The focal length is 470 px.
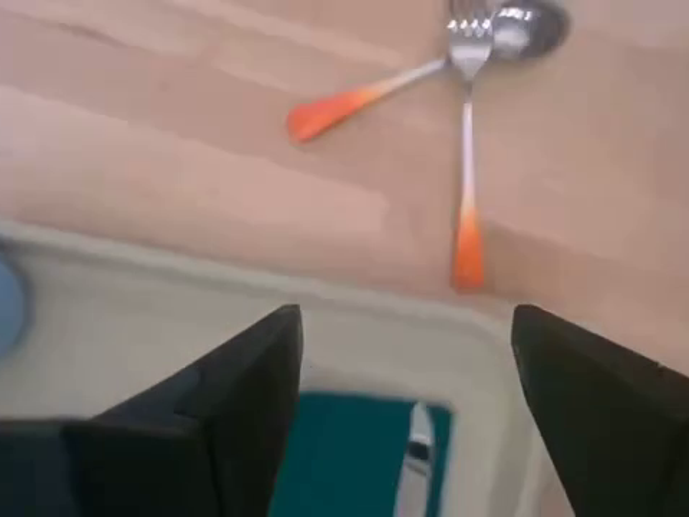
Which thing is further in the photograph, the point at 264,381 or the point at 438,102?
the point at 438,102

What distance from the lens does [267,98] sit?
0.31 metres

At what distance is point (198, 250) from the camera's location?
31.2cm

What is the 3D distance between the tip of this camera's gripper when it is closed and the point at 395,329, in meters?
0.20

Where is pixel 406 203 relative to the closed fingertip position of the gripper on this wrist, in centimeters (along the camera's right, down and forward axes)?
(2.9, -5.5, 20.0)

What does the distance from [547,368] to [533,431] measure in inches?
9.60

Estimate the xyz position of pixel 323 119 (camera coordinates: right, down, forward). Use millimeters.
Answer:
(-14, -92, 306)

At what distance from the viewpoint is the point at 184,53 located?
30.8cm

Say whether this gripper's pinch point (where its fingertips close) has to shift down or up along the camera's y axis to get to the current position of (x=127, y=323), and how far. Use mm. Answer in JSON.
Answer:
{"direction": "down", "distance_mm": 26}

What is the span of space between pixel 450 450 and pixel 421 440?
21 millimetres

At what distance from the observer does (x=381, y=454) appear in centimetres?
31.2

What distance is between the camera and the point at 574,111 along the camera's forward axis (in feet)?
1.00

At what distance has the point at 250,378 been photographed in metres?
0.08

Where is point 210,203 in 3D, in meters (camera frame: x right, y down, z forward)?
(-0.090, -0.037, 0.311)

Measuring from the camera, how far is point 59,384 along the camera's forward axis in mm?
314

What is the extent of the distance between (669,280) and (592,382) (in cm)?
29.7

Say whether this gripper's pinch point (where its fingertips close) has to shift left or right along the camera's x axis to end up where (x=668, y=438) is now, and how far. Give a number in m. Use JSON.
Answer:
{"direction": "right", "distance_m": 0.028}

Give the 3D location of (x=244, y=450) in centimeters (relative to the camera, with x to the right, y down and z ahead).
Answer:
(-1.6, 3.2, 7.6)

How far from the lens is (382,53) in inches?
12.06

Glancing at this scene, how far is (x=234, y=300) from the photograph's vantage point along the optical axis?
1.020ft

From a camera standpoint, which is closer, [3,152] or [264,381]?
[264,381]

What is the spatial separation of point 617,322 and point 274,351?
29.7 centimetres

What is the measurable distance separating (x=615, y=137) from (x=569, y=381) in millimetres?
287

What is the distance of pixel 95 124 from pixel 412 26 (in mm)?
222

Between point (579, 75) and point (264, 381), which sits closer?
point (264, 381)
